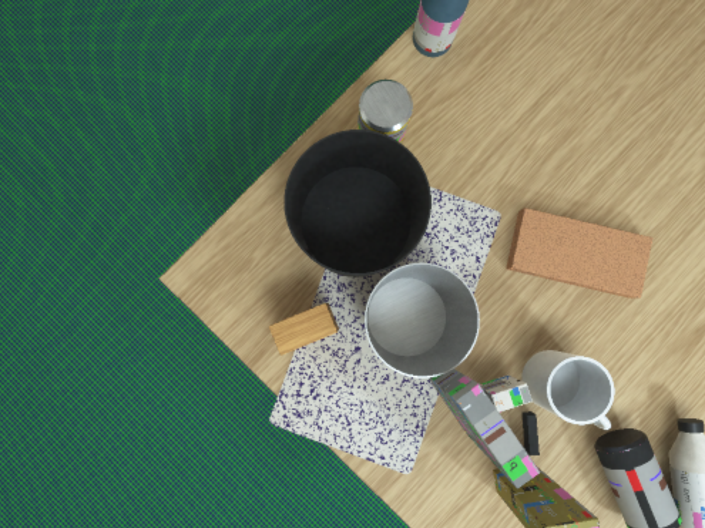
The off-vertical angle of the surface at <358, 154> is 3°.
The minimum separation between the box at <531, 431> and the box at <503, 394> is 3.1 cm.
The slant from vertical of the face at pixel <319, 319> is 90°.
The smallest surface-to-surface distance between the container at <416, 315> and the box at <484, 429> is 1.3 cm.
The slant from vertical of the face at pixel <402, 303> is 90°.
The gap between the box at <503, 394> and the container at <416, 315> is 7.5 cm.
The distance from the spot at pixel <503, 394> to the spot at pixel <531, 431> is 9.8 cm.
